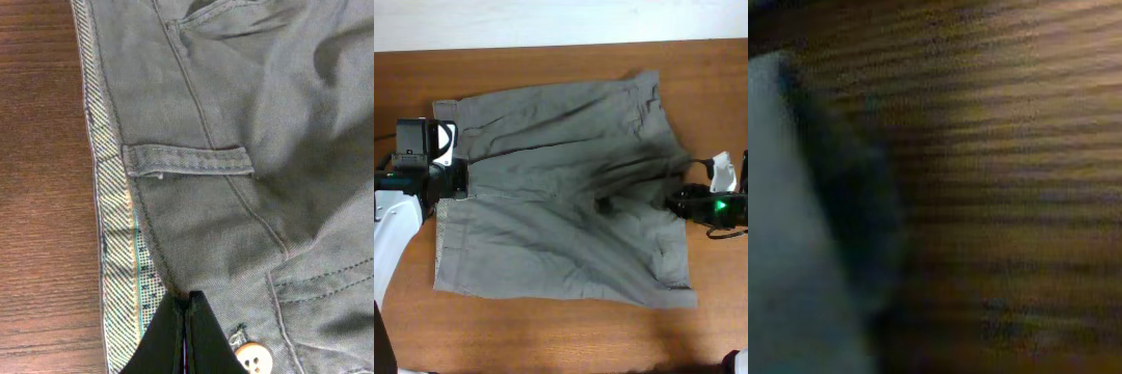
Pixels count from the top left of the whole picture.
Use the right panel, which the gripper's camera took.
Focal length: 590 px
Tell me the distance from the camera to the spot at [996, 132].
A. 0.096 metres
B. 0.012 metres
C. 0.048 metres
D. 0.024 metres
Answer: A. 0.096 metres
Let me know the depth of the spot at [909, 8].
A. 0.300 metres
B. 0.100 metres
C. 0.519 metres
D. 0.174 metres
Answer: B. 0.100 metres
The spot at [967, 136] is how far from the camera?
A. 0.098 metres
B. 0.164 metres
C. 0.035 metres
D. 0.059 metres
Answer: A. 0.098 metres
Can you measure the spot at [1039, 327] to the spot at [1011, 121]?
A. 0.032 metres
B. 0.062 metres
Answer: A. 0.032 metres
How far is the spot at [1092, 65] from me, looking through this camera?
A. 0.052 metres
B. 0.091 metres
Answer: B. 0.091 metres
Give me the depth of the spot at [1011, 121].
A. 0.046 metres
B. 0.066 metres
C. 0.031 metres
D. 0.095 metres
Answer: D. 0.095 metres
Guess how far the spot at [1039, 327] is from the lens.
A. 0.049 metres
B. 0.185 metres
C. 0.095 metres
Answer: C. 0.095 metres
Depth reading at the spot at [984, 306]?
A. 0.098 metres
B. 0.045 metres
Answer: A. 0.098 metres
